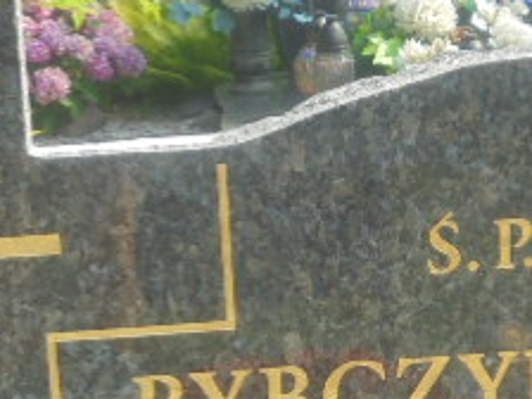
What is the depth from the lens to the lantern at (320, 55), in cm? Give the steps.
Edges: (325, 15), (325, 91)
Physical size across the line of sight: about 18.0 cm
Size in the image = 91 - 15 = 76 px
Focal length: about 2460 px
Distance = focal length * physical size / size in the image = 2460 * 18.0 / 76 = 582.6 cm
